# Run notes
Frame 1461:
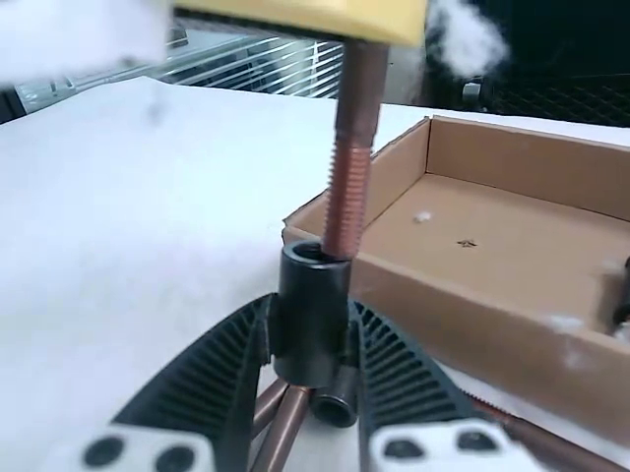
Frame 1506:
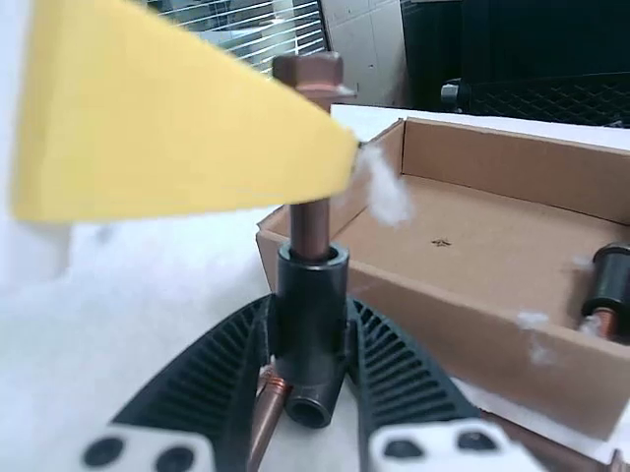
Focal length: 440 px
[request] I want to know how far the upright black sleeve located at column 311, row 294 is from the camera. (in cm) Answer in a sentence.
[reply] The upright black sleeve located at column 311, row 294 sits about 11.7 cm away.
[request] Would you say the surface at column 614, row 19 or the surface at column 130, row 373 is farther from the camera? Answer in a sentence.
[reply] The surface at column 614, row 19 is more distant.
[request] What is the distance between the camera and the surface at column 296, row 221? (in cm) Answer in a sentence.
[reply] The depth is 11.6 cm.
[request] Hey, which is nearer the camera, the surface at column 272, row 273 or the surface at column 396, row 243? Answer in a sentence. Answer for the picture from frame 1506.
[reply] The surface at column 272, row 273 is closer to the camera.
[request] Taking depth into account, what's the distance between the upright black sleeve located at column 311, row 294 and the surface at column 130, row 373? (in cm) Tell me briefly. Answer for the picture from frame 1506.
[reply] 13.1 cm or so.
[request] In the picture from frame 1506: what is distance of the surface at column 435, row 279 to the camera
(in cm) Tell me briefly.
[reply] Roughly 23.4 cm.
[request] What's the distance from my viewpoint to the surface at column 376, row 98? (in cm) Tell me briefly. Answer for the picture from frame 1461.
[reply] 10.6 cm or so.
